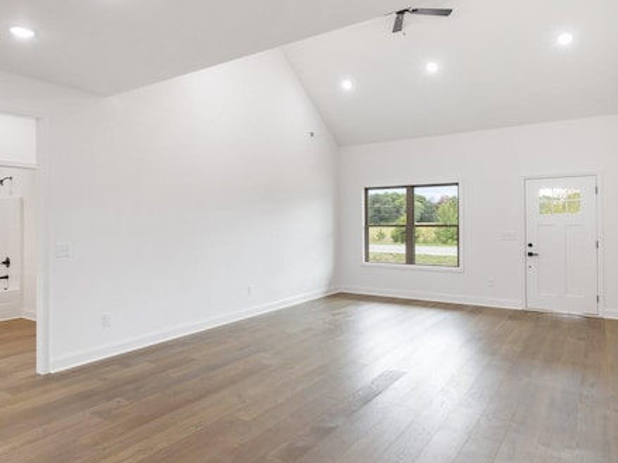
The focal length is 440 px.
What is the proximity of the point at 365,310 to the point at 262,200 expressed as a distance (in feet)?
7.52

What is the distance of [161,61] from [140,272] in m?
2.30

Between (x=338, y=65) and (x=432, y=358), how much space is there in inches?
181

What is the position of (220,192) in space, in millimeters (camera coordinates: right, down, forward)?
(-1181, -523, 5741)

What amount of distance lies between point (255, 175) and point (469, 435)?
174 inches

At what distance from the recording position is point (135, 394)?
11.4 ft

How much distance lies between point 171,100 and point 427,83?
3826 mm

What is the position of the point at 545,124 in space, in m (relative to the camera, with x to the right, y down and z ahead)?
(3.53, -1.61, 6.80)

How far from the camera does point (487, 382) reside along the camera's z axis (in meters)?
3.88

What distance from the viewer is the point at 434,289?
7.72m

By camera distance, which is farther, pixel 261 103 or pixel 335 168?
pixel 335 168

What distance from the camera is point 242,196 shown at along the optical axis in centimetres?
614

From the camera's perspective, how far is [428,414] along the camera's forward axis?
322cm

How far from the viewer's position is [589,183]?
6.54 m

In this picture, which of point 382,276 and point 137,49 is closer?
point 137,49

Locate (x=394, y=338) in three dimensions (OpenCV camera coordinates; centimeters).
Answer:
(99, 124, 525)

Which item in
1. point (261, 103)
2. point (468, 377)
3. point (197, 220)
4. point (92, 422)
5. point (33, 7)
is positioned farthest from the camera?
point (261, 103)

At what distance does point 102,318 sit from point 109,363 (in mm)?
451

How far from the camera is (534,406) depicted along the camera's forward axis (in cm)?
342

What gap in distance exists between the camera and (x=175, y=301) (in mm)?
5110

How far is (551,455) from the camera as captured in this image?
8.89 ft

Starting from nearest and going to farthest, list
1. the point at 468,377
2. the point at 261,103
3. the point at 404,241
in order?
1. the point at 468,377
2. the point at 261,103
3. the point at 404,241

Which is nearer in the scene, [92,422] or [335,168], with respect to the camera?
[92,422]
